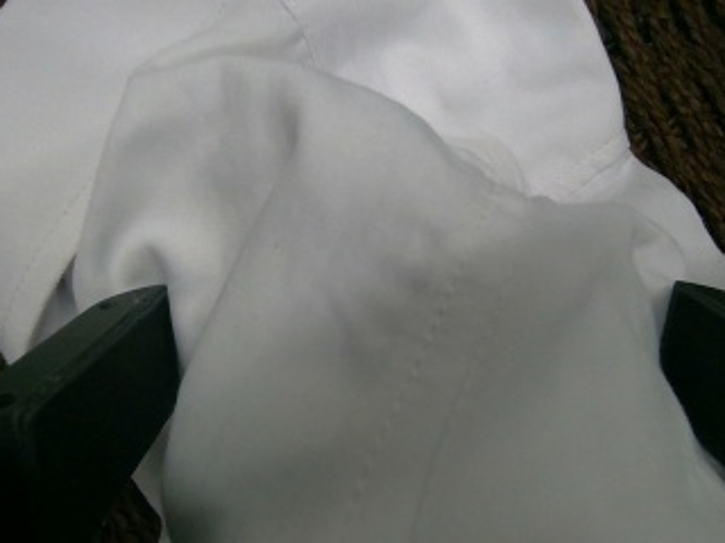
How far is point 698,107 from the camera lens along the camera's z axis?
129 millimetres

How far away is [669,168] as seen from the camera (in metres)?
0.126

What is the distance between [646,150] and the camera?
12.1cm

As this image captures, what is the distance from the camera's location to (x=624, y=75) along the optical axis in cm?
12.3

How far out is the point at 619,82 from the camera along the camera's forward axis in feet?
0.391

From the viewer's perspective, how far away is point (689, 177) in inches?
5.04
